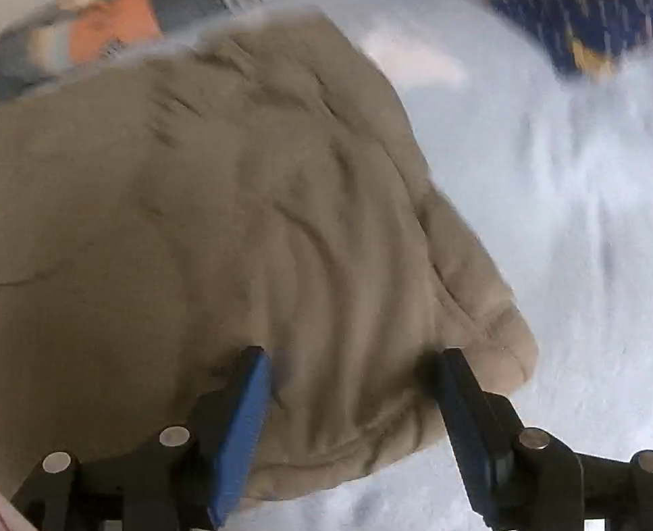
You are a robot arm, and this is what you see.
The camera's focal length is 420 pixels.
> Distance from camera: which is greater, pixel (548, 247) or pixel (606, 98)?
Pixel (606, 98)
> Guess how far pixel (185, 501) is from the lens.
2.5 inches
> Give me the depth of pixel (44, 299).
5.8 inches
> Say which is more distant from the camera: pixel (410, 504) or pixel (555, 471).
Pixel (410, 504)
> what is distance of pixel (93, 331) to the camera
5.4 inches
